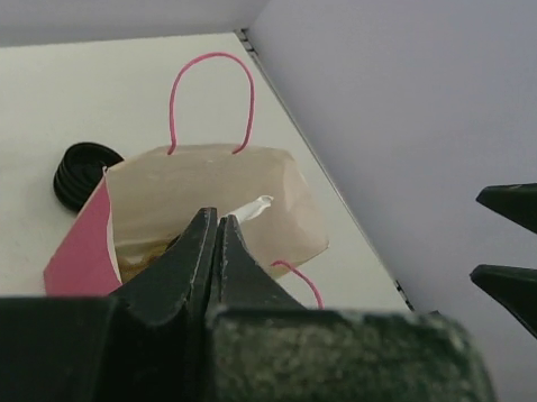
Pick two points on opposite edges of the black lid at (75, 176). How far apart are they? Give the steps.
Actual size ~ 9.2 cm
Edge pixels: (57, 198), (102, 146)
Size in pixels = sqrt((102 - 57)**2 + (198 - 146)**2) = 69 px
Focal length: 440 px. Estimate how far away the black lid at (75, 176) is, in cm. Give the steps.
Depth = focal length * actual size / size in pixels = 440 * 9.2 / 69 = 58.7 cm
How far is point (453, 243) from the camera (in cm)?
81.2
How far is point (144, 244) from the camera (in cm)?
57.7
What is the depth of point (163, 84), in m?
0.803
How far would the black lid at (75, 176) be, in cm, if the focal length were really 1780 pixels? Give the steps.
Depth = focal length * actual size / size in pixels = 1780 * 9.2 / 69 = 237.3 cm
